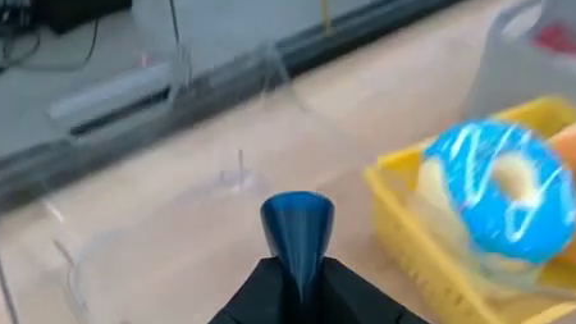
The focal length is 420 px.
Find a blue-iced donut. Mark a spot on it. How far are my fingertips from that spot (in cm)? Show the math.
Where the fingertips would meet: at (296, 273), depth ≈ 11.0 cm
Blue-iced donut: at (508, 185), depth ≈ 21.0 cm
Forward = object depth - fingertip depth = 21.0 - 11.0 = 10.0 cm
Right of the fingertips ≈ 11.8 cm
Down from the fingertips ≈ -2.7 cm
Distance = sqrt(forward^2 + right^2 + down^2) = sqrt(10.0^2 + 11.8^2 + (-2.7)^2) = 15.7 cm
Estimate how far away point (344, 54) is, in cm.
40.5
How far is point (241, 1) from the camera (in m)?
2.212
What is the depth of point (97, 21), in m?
2.112
